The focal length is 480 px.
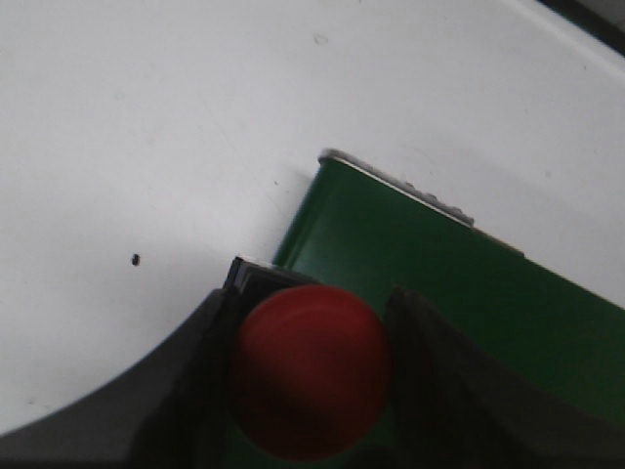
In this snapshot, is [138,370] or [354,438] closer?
[138,370]

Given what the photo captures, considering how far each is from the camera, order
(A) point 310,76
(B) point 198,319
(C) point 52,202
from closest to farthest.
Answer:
(B) point 198,319 < (C) point 52,202 < (A) point 310,76

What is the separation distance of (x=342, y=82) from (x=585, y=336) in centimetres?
19.7

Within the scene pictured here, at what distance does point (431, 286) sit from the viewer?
22.5 centimetres

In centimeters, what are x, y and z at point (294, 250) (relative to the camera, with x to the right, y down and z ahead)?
(-0.9, 1.7, 21.5)

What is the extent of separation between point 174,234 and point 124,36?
0.389 ft

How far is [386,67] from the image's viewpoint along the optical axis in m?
0.314

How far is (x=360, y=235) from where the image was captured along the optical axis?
0.221 metres

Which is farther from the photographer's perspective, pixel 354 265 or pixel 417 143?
pixel 417 143

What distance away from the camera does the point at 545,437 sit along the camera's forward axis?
6.3 cm

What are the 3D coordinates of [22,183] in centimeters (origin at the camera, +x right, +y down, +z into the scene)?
(-15.4, -1.6, 25.7)

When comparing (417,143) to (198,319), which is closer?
(198,319)

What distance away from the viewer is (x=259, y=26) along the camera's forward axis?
0.299 metres

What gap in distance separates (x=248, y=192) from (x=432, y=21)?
17.3 centimetres

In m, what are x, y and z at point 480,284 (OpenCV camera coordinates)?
(0.080, 0.034, 0.231)

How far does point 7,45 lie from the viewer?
0.265 meters

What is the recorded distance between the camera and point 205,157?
0.279m

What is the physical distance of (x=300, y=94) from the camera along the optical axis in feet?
0.978

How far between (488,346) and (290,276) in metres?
0.121

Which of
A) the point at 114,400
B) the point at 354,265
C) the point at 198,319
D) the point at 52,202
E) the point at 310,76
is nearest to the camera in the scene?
the point at 114,400

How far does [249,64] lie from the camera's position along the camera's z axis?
0.294 metres

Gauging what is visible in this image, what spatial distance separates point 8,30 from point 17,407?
20.1 cm

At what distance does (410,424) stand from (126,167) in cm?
22.1
